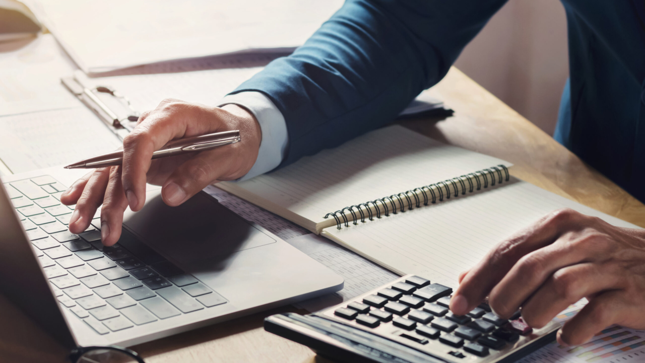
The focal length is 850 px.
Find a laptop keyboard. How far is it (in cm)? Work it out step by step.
Location: (101, 266)
Edge pixels: (4, 185), (188, 313)
Apparent span = √((188 − 4)² + (313 − 185)²) = 224 px
Real span ≈ 14.5 cm
Depth = focal length × real span / apparent span = 850 × 14.5 / 224 = 55.0 cm
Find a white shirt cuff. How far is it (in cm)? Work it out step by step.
Location: (268, 128)
Edge pixels: (251, 91), (275, 168)
Apparent span = √((275 − 251)² + (168 − 91)²) = 81 px
Real span ≈ 6.8 cm
Depth = focal length × real span / apparent span = 850 × 6.8 / 81 = 71.4 cm
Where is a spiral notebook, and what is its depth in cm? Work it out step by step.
Location: (405, 199)
Edge pixels: (221, 183), (634, 225)
Apparent span = √((634 − 221)² + (225 − 183)²) = 415 px
Real span ≈ 33.0 cm
Depth = focal length × real span / apparent span = 850 × 33.0 / 415 = 67.6 cm
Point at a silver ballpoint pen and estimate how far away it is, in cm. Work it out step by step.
Location: (165, 149)
Edge pixels: (65, 167), (239, 136)
Apparent span = √((239 − 65)² + (167 − 136)²) = 177 px
Real span ≈ 13.2 cm
Depth = focal length × real span / apparent span = 850 × 13.2 / 177 = 63.4 cm
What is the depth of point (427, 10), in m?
0.841
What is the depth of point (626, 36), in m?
0.732
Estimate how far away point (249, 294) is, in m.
0.541
